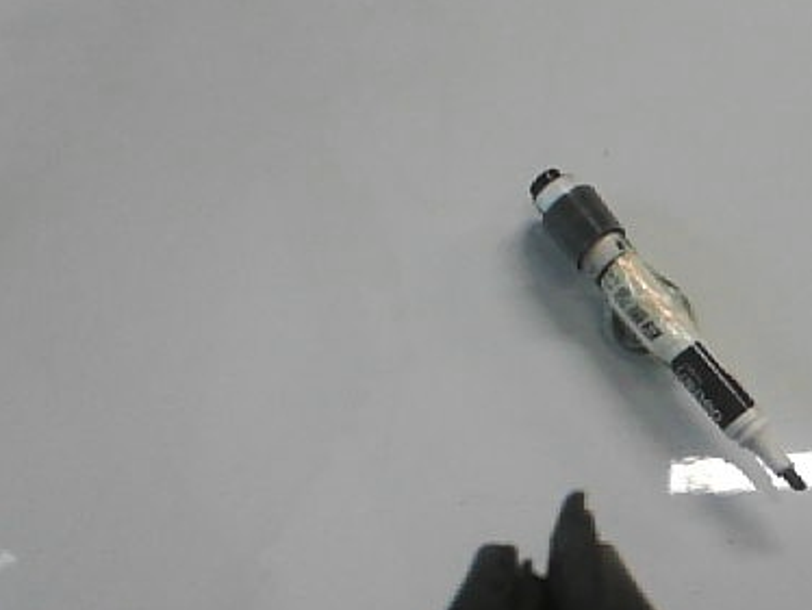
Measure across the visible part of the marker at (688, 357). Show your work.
Physical span ≈ 13.8 cm
Endpoints: (541, 174), (794, 488)
Span in the image = √((794 - 541)² + (488 - 174)²) = 403 px
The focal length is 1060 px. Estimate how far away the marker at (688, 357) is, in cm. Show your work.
Distance = focal length · physical span / span in the image = 1060 · 13.8 / 403 = 36.3 cm
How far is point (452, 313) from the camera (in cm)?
38.5
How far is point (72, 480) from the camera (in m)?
0.379
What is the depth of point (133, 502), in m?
0.377
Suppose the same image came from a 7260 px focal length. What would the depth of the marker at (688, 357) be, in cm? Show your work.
Distance = focal length · physical span / span in the image = 7260 · 13.8 / 403 = 248.6 cm
